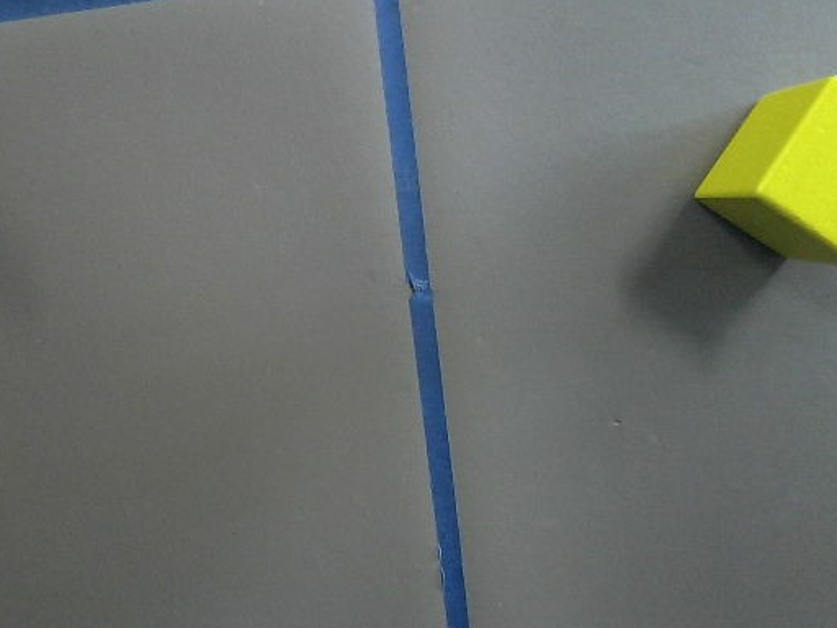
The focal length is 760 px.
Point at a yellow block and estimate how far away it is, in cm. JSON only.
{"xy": [782, 174], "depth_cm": 26.7}
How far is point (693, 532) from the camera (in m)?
0.33
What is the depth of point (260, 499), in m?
0.33
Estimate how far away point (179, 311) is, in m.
0.32
